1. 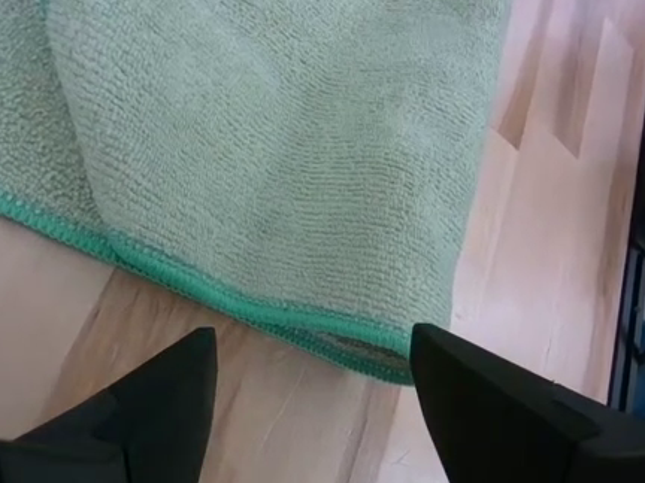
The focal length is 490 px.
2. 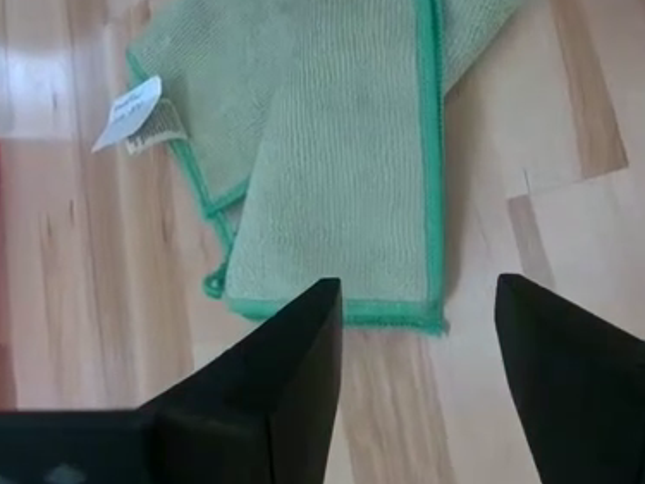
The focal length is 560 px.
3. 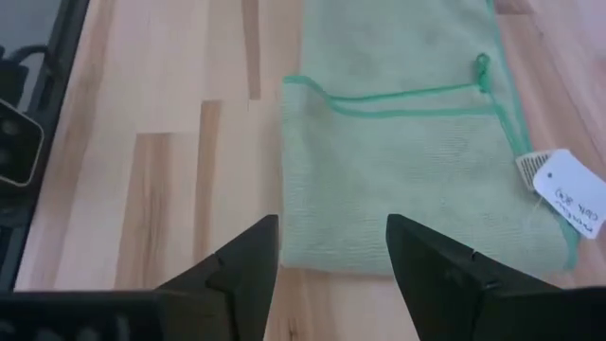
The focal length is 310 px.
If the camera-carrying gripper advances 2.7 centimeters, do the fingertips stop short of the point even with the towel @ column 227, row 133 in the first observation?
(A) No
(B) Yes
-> B
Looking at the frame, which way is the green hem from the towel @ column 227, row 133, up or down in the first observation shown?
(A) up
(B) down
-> B
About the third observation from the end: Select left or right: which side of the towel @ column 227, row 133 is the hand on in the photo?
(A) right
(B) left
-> A
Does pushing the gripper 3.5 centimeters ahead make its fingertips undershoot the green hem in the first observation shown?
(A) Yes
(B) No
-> B
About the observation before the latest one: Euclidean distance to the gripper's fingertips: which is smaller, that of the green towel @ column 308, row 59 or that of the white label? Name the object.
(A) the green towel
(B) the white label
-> A
